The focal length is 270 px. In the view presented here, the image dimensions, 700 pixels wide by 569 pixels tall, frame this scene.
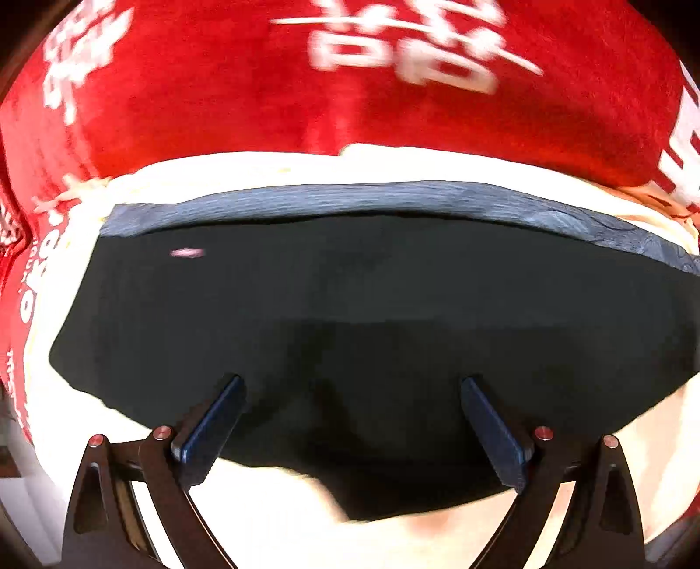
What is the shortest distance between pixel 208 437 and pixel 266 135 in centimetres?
27.5

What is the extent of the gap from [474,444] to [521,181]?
21.9 centimetres

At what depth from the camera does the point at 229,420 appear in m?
0.096

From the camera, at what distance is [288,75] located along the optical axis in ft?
0.615

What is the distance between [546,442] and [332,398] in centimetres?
9.8

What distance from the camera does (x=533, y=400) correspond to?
11.0cm

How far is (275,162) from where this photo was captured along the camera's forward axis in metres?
0.234

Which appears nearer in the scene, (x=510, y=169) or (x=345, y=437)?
(x=345, y=437)

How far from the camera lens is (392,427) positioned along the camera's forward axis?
11.7 cm

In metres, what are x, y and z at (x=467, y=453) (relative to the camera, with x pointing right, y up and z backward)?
(0.055, -0.075, -0.106)

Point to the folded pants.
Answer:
[372, 315]

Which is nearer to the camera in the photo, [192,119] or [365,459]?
[365,459]

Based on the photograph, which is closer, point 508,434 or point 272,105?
point 508,434

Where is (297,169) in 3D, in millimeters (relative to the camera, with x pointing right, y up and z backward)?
(-51, 119, -230)

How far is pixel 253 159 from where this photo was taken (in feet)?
0.769

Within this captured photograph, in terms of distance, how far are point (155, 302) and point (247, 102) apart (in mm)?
216

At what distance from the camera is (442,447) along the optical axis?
10.9 centimetres

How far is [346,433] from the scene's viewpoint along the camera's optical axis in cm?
11.8
